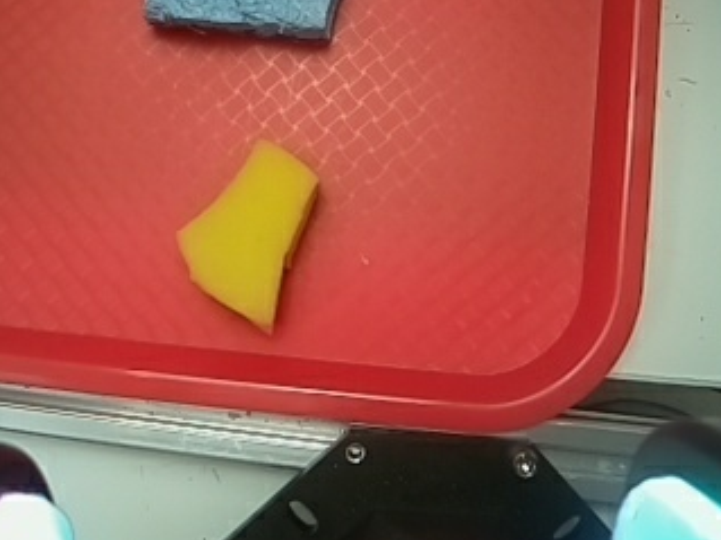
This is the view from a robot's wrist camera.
Input: At what distance from the camera does pixel (704, 125) appear, in inches? No need to be exact.
Output: Pixel (704, 125) sits about 11 inches away.
Input: At what distance from the camera does pixel (482, 466) appear, in inches? No need to be exact.
Output: Pixel (482, 466) sits about 11 inches away.
Input: At what distance from the camera does pixel (351, 416) appear, in inches? No need to be exact.
Output: Pixel (351, 416) sits about 11 inches away.
Input: At what distance from the camera does pixel (654, 46) appear, in inches? No need to be exact.
Output: Pixel (654, 46) sits about 11 inches away.
Input: At what distance from the camera does pixel (12, 129) appear, in inches? No need to be exact.
Output: Pixel (12, 129) sits about 11 inches away.
Input: At what distance from the camera does pixel (462, 98) appear, in inches? No need to be exact.
Output: Pixel (462, 98) sits about 11 inches away.
Input: From this vantage point, how far off is pixel (606, 303), in inches? No need to be exact.
Output: Depth: 11 inches.
Input: What is the true 3D distance from pixel (606, 303) to pixel (704, 125), in inches? No need to be exact.
Output: Around 3 inches.
